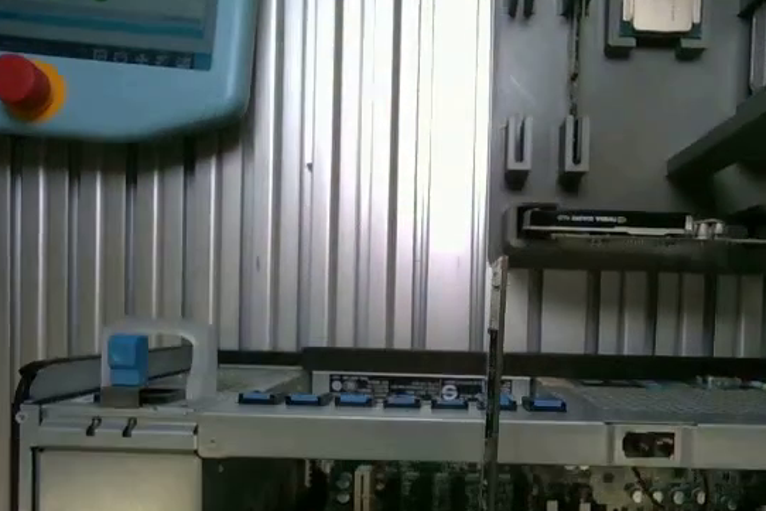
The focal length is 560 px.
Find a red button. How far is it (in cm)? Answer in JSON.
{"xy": [20, 84], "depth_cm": 32.3}
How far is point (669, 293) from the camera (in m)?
0.383
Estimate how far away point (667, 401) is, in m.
0.270
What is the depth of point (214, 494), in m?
0.230
